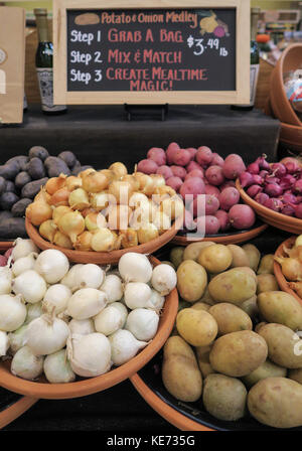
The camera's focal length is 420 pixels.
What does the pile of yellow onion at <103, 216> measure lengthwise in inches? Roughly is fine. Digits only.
11
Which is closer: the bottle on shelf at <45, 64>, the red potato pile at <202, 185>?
red potato pile
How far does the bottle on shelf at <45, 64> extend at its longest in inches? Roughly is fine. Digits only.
12
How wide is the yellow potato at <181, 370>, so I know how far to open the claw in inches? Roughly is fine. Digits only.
2
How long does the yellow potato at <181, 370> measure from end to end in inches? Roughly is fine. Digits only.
4
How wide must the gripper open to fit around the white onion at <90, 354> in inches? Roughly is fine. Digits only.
3
